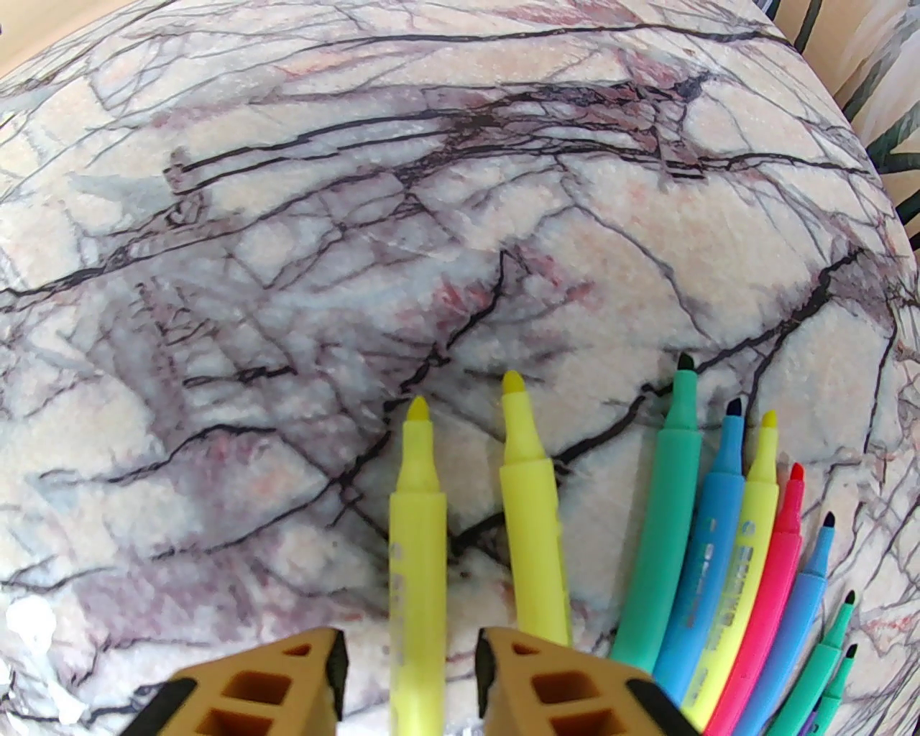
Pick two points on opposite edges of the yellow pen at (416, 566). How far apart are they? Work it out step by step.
Physical size ≈ 1.5 cm
Edges: (389, 566), (447, 566)
Size in pixels = 447 − 389 = 58 px
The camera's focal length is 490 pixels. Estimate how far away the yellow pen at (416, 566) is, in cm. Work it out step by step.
Depth = focal length × physical size ÷ size in pixels = 490 × 1.5 ÷ 58 = 12.7 cm
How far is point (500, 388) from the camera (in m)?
0.142
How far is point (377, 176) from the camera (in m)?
0.159
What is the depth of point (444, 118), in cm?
16.6
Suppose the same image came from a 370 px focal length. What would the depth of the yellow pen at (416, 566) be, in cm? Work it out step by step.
Depth = focal length × physical size ÷ size in pixels = 370 × 1.5 ÷ 58 = 9.6 cm
